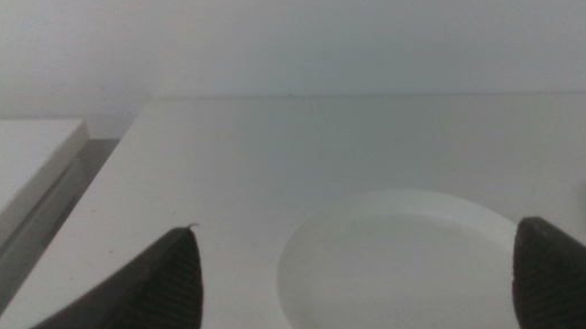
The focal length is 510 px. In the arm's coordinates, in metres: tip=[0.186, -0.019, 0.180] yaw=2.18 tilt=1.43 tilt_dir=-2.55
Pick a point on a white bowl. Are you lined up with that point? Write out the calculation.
White bowl: pixel (392, 258)
Where the gripper would land if lowered vertically: below the image
Error right in the image ≈ 0.044 m
Error up in the image ≈ 0.199 m
Image right, in the arm's axes = (cos(yaw), sin(yaw)) = (cos(2.18), sin(2.18)) = (-0.572, 0.820)
Image up, in the arm's axes = (-sin(yaw), cos(yaw)) = (-0.820, -0.572)
Move = error right * image right + error up * image up = 0.044 * (-0.572, 0.820) + 0.199 * (-0.820, -0.572) = (-0.188, -0.078) m
Goal = tip + move = (0.186, -0.019) + (-0.188, -0.078) = (-0.002, -0.097) m
Length of the move = sqrt((-0.188)^2 + (-0.078)^2) = 0.204 m
Lined up (within 0.02 m)? 0.204 >= 0.02, so no
